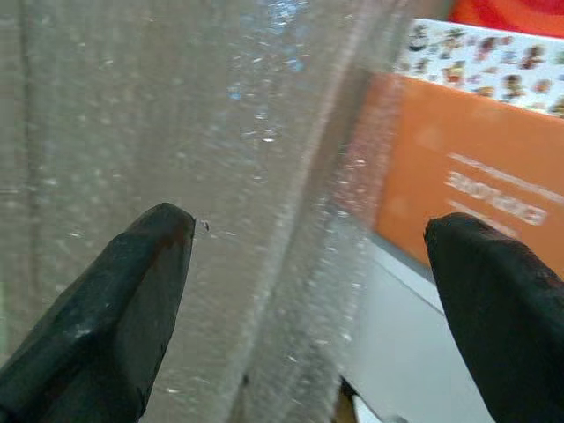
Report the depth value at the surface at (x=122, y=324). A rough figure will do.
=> 57 mm
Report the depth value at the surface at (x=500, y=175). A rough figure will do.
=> 252 mm
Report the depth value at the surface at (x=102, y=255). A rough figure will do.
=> 66 mm
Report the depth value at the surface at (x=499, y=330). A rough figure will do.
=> 68 mm
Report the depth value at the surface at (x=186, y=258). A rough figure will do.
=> 91 mm
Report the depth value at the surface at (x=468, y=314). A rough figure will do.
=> 80 mm
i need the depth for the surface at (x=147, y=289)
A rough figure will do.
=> 66 mm
